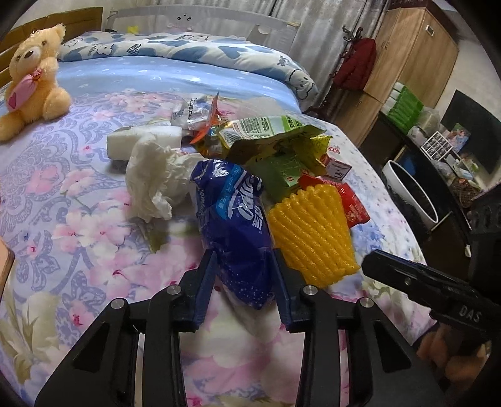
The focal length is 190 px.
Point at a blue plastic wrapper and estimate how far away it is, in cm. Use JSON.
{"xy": [232, 213], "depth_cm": 11.6}
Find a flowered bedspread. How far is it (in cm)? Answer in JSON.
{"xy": [78, 235], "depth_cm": 12.0}
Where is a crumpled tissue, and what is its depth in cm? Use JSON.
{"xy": [150, 175], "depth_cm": 12.9}
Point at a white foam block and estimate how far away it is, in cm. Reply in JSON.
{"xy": [125, 141], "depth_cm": 16.3}
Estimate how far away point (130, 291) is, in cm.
11.1
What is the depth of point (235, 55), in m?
0.764
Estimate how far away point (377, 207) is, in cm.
26.6
